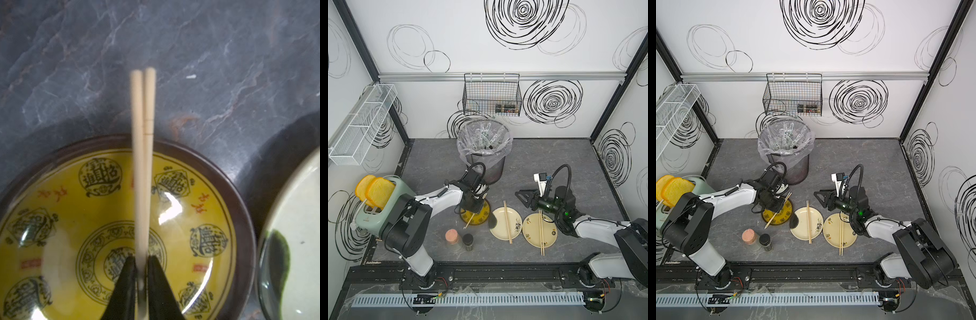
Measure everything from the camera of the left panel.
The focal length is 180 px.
Estimate the distance from the fingertips to the yellow plate seen at column 11, row 199.

~0.069 m

